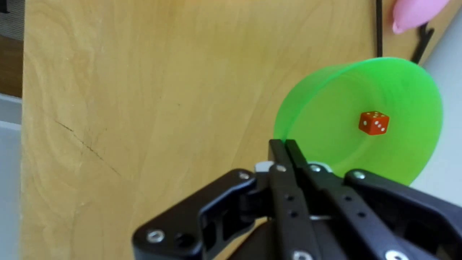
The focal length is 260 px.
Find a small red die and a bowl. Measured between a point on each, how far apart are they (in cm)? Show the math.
Small red die: at (373, 123), depth ≈ 20.8 cm
Bowl: at (332, 119), depth ≈ 21.8 cm
Offset across the image ≈ 2.9 cm
Depth offset = 21.8 - 20.8 = 1.0 cm
Distance = sqrt(offset across the image^2 + depth offset^2) = sqrt(2.9^2 + 1.0^2) = 3.1 cm
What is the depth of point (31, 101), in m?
0.301
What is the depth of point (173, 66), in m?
0.311
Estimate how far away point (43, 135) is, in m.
0.322
